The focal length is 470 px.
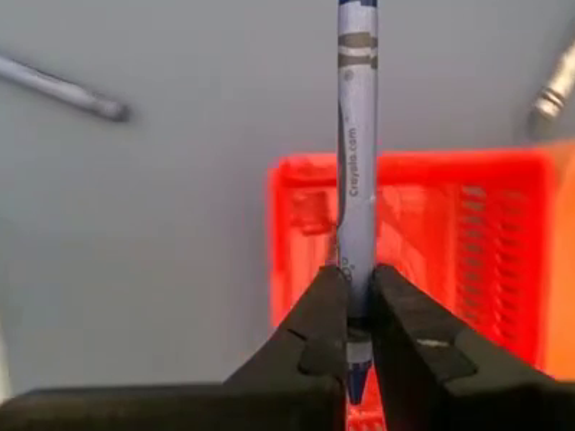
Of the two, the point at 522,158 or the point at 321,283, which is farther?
the point at 522,158

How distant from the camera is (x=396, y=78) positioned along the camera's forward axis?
224 mm

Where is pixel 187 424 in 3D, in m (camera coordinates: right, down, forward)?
(-0.007, 0.016, 0.035)

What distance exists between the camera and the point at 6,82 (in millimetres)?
198

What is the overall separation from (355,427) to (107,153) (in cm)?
17.9

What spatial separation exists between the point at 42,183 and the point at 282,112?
0.109m

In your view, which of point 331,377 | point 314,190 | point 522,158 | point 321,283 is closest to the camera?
point 331,377

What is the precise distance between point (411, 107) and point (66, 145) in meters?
0.159

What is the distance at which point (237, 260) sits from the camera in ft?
0.728

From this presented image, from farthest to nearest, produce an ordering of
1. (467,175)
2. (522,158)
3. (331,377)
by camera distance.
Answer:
(467,175) > (522,158) > (331,377)

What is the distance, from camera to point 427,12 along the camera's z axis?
22.3 cm

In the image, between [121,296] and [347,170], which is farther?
[121,296]

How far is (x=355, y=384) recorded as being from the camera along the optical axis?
100 mm

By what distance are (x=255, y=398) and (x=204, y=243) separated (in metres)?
0.186

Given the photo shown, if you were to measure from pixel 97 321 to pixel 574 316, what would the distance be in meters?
0.251

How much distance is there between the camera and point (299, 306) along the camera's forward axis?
0.083m

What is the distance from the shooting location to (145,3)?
0.203 metres

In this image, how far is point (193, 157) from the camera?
21.4 centimetres

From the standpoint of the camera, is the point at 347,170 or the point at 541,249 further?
the point at 541,249

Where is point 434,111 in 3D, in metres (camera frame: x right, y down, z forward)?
(0.073, -0.052, 0.229)

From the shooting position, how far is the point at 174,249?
0.217 m

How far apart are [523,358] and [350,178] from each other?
0.498ft

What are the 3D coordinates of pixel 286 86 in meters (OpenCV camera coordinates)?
(0.000, -0.059, 0.216)
